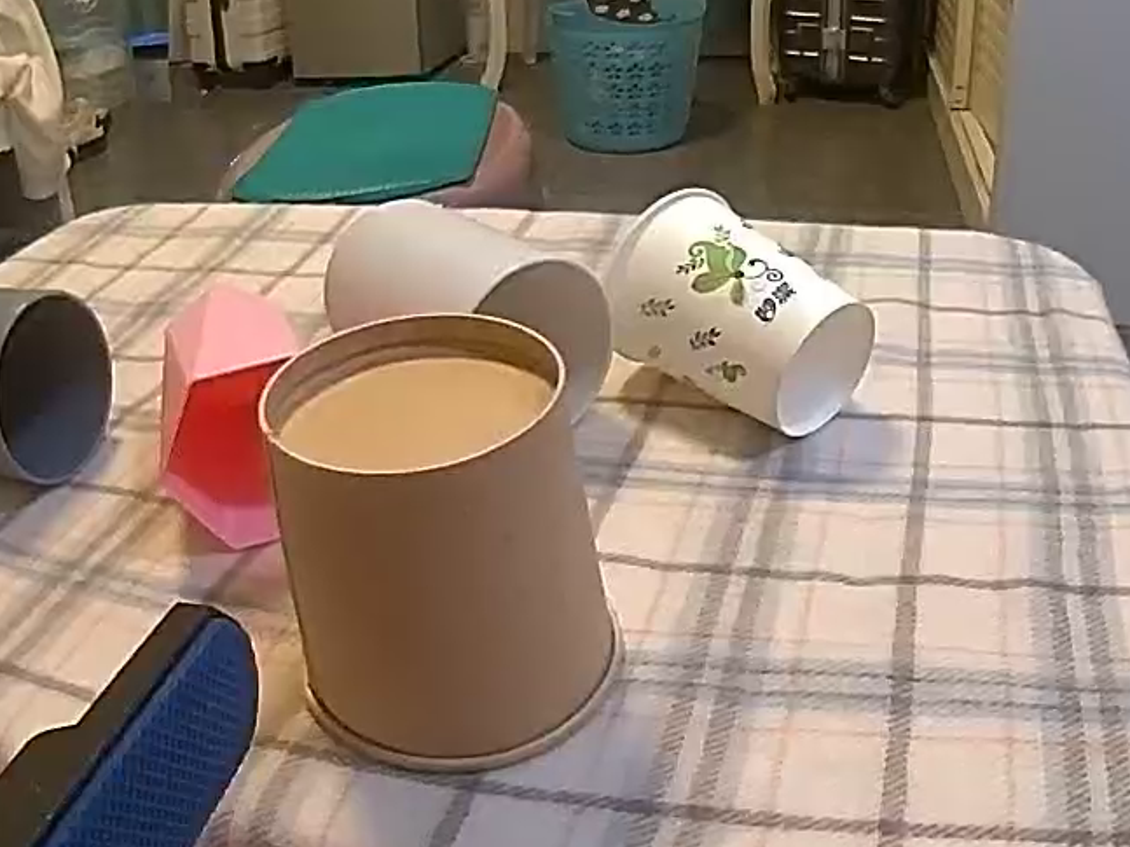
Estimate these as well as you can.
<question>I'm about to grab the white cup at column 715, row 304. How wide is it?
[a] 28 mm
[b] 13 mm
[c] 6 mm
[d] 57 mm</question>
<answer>[d]</answer>
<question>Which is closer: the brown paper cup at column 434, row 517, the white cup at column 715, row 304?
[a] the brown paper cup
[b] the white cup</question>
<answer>[a]</answer>
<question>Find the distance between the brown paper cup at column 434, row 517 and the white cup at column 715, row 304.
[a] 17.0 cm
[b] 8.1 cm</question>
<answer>[a]</answer>
